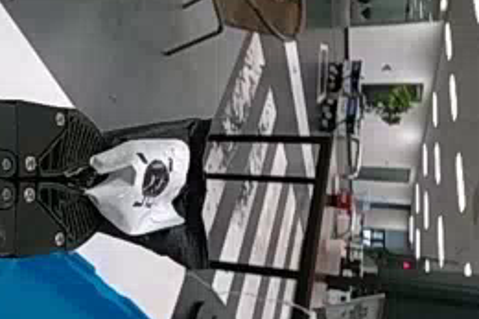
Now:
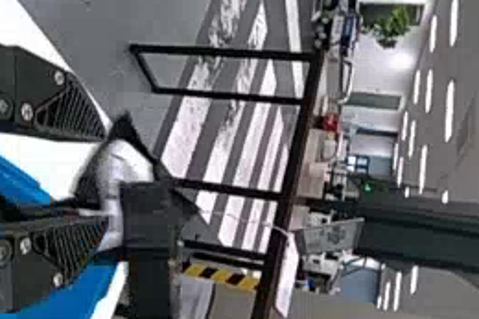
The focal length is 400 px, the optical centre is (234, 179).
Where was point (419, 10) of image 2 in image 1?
[418, 88]
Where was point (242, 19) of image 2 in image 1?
[252, 105]
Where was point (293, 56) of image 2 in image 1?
[303, 139]
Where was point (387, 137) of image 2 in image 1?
[401, 210]
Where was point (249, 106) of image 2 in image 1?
[262, 186]
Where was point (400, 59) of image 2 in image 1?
[406, 134]
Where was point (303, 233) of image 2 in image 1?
[324, 311]
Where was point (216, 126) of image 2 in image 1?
[231, 206]
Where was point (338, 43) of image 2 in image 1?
[343, 121]
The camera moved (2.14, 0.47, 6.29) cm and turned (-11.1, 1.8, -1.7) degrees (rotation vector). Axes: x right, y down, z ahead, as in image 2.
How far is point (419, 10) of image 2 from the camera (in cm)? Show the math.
Same point in image 1: (418, 88)
Lens distortion: small
Without the rotation = (418, 88) rotated by (11.1, -1.8, 1.7) degrees = (418, 9)
Disparity in x = 418 - 419 = -1 px, too small to triangulate
Depth by eye ≈ 815.5 cm
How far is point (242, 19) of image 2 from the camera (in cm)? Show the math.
Same point in image 1: (252, 105)
Lens distortion: small
Without the rotation = (252, 105) rotated by (11.1, -1.8, 1.7) degrees = (244, 21)
Disparity in x = 244 - 242 = 2 px, too small to triangulate
Depth by eye ≈ 343.7 cm
